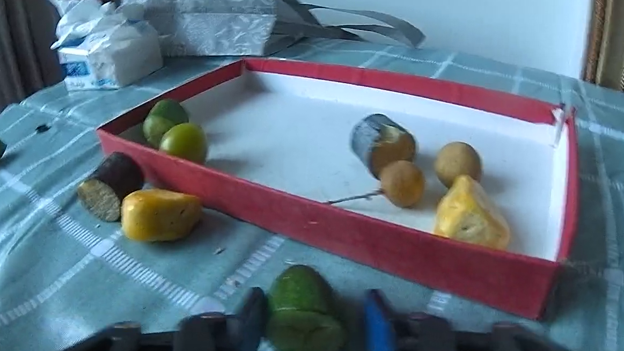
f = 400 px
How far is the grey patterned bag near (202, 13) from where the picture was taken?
In camera coordinates, the grey patterned bag near (202, 13) has a depth of 0.505 metres.
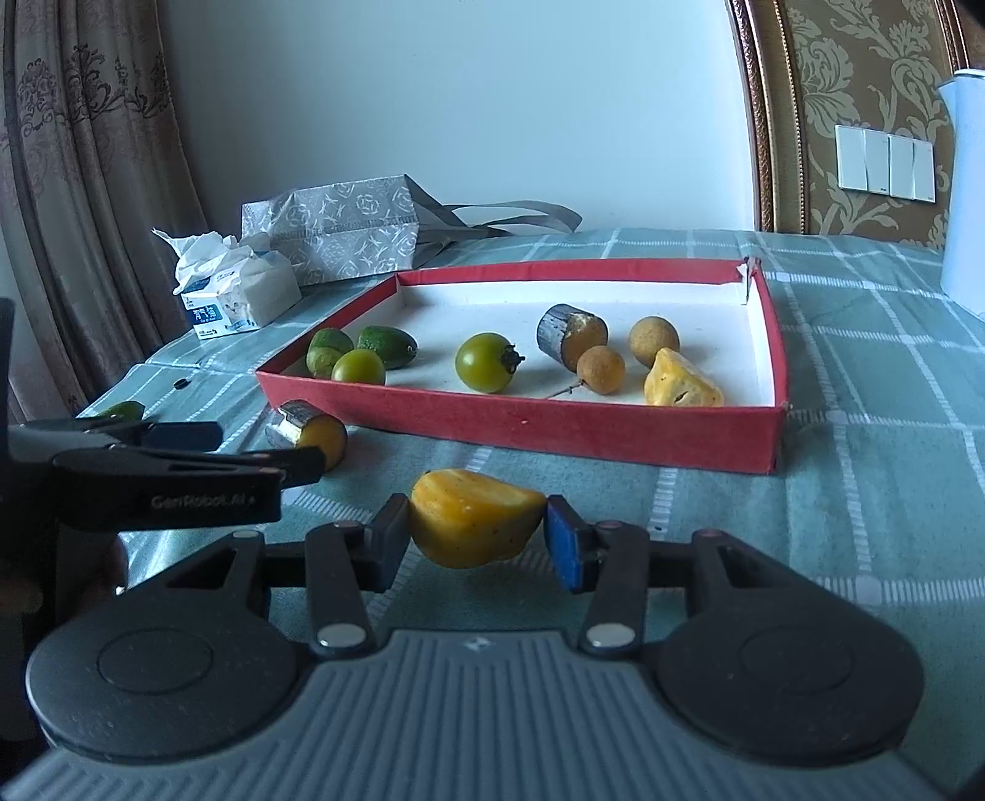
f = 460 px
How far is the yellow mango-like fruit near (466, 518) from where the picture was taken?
In camera coordinates, the yellow mango-like fruit near (466, 518) has a depth of 0.125 metres.
